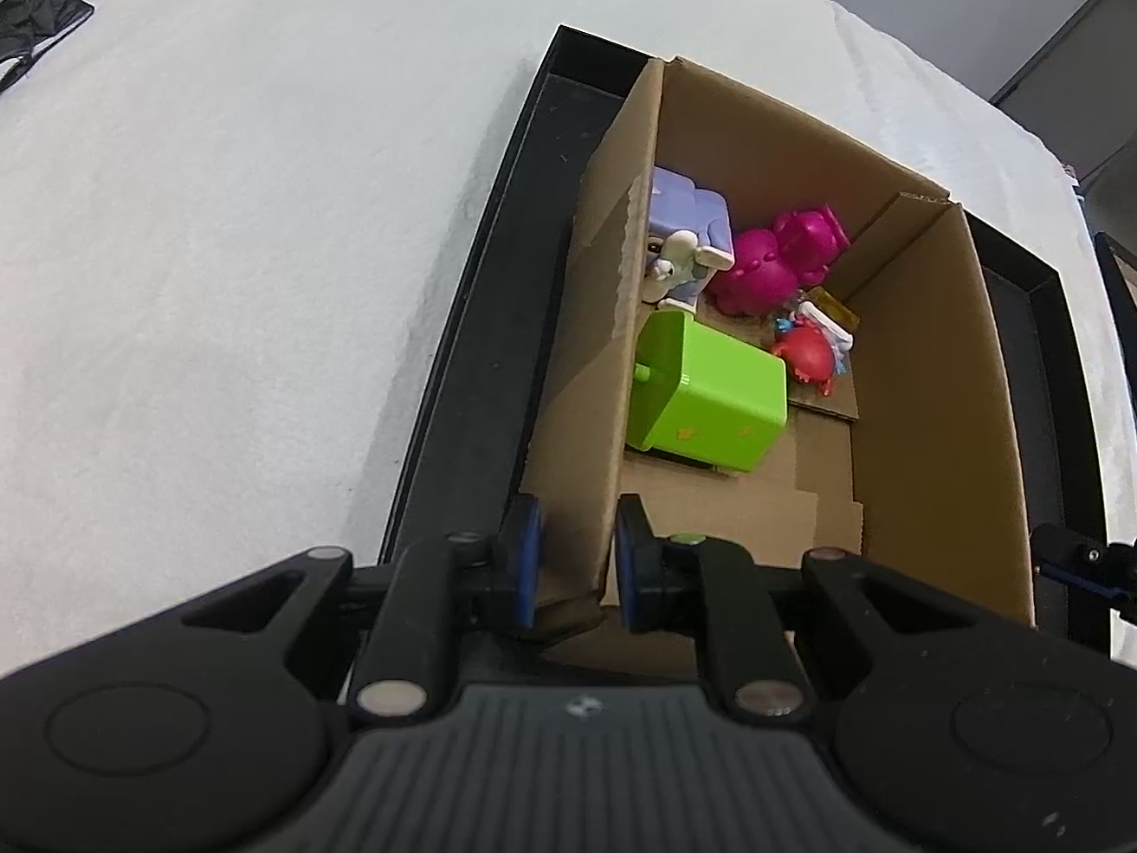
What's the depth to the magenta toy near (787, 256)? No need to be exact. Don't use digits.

Twenty-six centimetres.

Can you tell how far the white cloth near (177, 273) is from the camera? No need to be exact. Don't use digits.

Twenty-three centimetres.

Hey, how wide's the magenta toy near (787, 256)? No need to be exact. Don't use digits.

Three centimetres.

